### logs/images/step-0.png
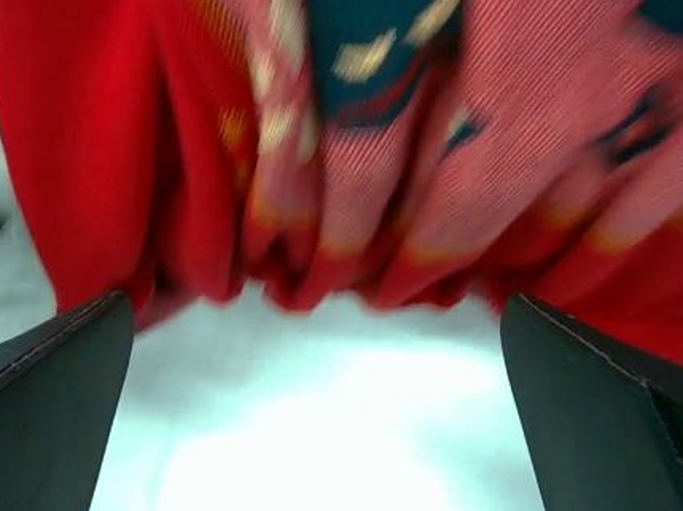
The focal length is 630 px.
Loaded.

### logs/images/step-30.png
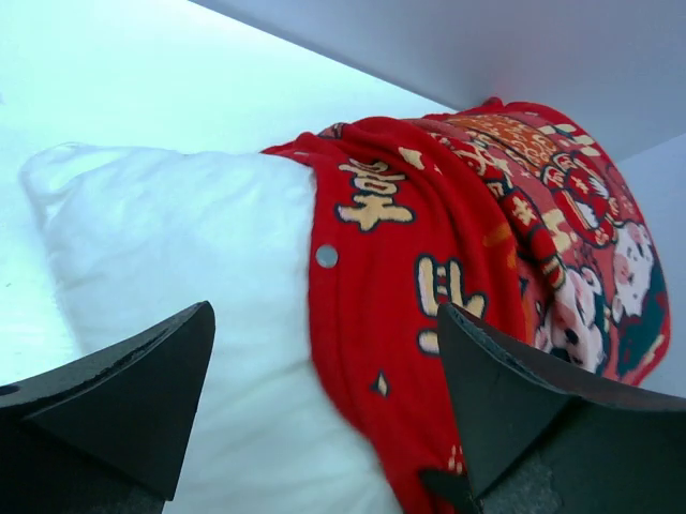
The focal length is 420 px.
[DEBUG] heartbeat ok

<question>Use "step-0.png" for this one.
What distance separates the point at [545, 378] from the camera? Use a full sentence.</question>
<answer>From where the picture was taken, the point at [545, 378] is about 0.120 m away.</answer>
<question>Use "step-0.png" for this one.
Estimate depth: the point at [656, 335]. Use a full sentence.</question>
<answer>The distance between the lens and the point at [656, 335] is 0.180 m.</answer>
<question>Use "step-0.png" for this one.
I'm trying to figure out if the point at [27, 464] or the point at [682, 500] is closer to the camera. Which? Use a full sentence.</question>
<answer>For the point at [27, 464] versus the point at [682, 500], closer to the camera is the point at [682, 500].</answer>
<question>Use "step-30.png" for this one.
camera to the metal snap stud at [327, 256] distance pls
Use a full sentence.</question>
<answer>From where the picture was taken, the metal snap stud at [327, 256] is about 0.270 m away.</answer>
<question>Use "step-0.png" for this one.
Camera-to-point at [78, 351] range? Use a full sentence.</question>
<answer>The camera sees the point at [78, 351] at a depth of 0.117 m.</answer>
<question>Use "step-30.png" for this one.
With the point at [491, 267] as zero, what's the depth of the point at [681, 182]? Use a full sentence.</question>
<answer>The distance from the camera to the point at [681, 182] exceeds that to the point at [491, 267] by 0.438 m.</answer>
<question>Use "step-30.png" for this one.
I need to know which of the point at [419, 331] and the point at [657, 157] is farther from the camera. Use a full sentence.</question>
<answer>For the point at [419, 331] versus the point at [657, 157], the deeper object is the point at [657, 157].</answer>
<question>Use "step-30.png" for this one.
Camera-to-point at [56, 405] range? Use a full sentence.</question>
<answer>From the lens, the point at [56, 405] is about 0.067 m away.</answer>
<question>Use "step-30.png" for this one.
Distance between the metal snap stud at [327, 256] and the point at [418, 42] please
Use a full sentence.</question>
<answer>distance from the metal snap stud at [327, 256] to the point at [418, 42] is roughly 0.411 m</answer>
